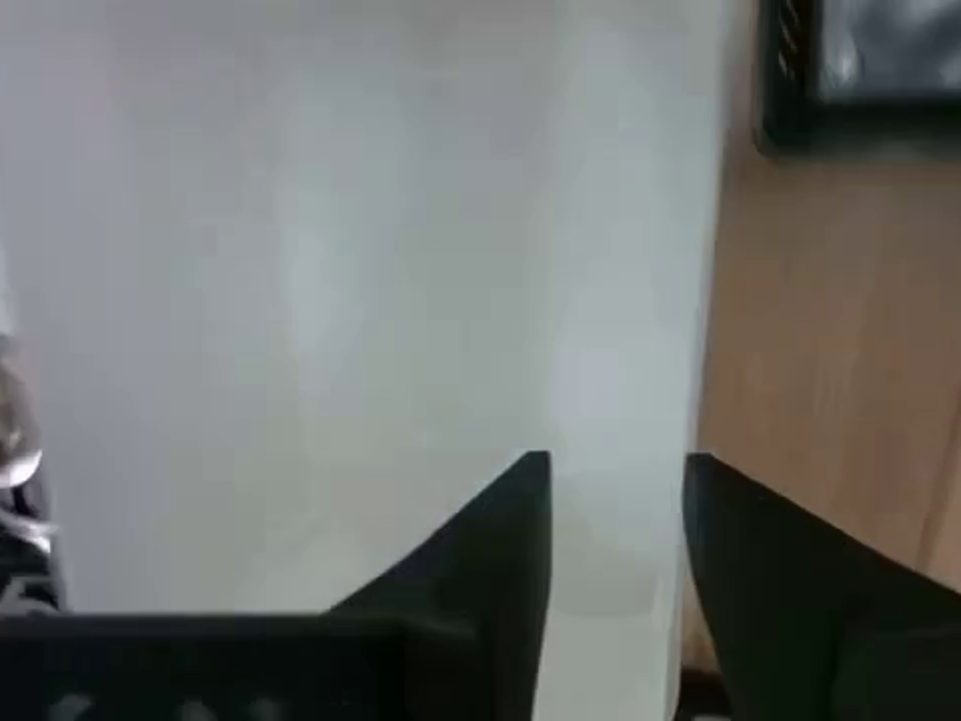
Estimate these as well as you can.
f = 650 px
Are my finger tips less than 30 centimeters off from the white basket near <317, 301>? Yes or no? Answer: Yes.
